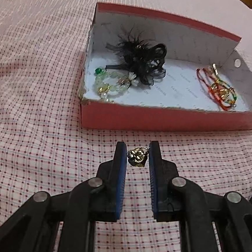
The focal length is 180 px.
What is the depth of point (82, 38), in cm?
29.0
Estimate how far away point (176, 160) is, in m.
0.181
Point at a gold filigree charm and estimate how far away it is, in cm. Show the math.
Position in the image: (137, 157)
Edges: (137, 147), (137, 167)
Apparent span = 167 - 147 = 20 px
Real span ≈ 1.4 cm
Depth = focal length · real span / apparent span = 180 · 1.4 / 20 = 12.6 cm
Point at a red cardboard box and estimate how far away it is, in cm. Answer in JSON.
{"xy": [168, 119], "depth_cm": 18.2}
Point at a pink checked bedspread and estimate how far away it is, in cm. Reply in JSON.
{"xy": [8, 122], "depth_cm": 15.8}
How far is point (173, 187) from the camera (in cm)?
7.4
